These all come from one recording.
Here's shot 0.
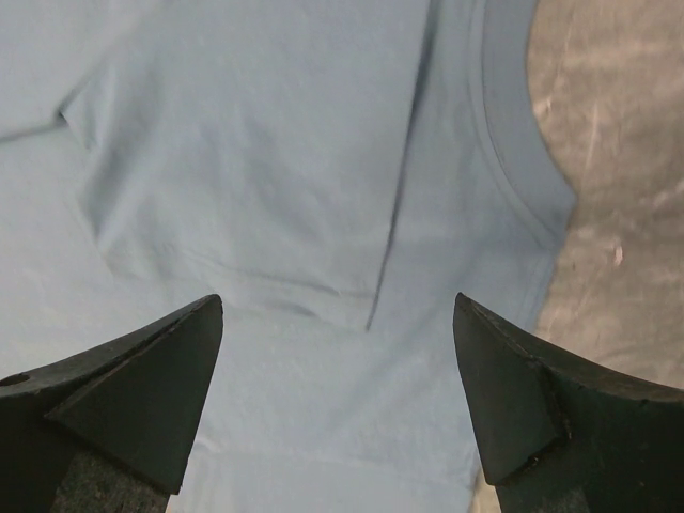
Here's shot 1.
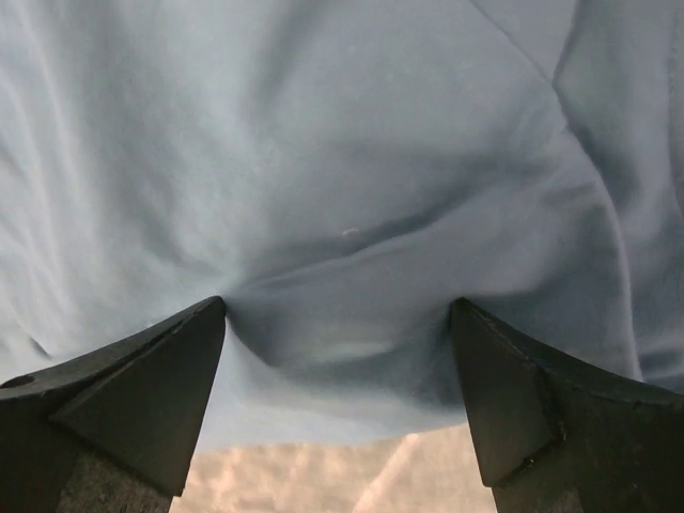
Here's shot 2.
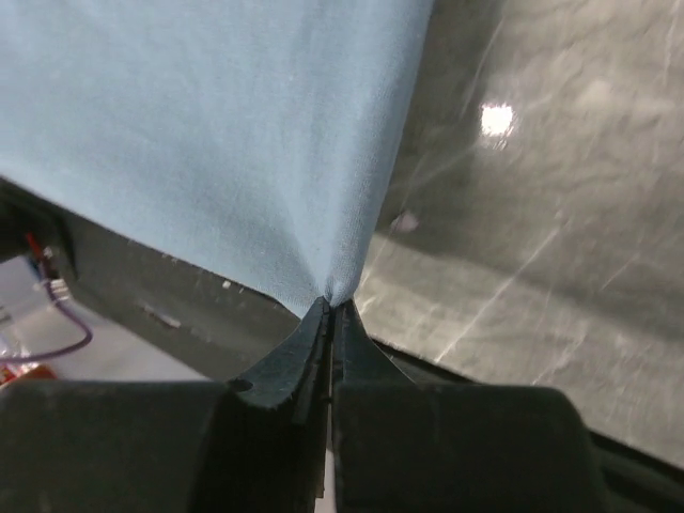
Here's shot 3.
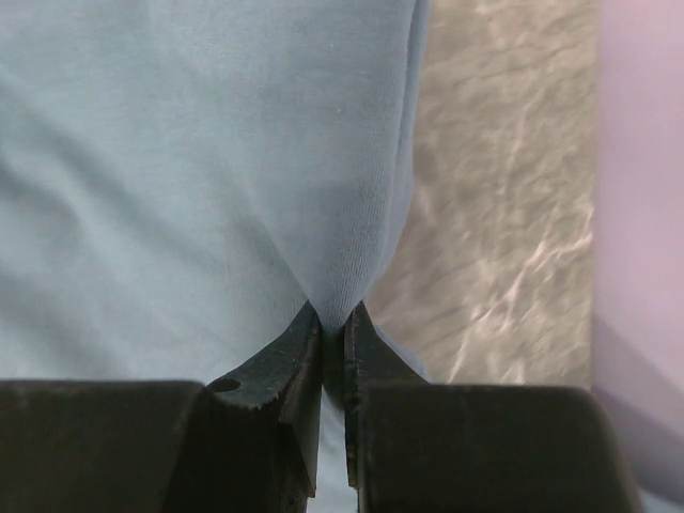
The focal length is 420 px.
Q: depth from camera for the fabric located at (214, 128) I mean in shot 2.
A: 19.4 centimeters
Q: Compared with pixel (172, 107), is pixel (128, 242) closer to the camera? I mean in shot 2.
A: nope
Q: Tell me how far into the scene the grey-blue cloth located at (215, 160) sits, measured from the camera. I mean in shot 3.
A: 16.7 centimeters
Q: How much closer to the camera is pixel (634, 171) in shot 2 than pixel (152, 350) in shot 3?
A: 5.8 centimeters
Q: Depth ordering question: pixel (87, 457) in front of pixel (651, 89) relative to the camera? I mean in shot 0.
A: yep
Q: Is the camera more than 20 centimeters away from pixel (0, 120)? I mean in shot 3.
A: nope
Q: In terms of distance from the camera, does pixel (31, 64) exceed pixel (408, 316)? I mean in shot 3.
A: nope
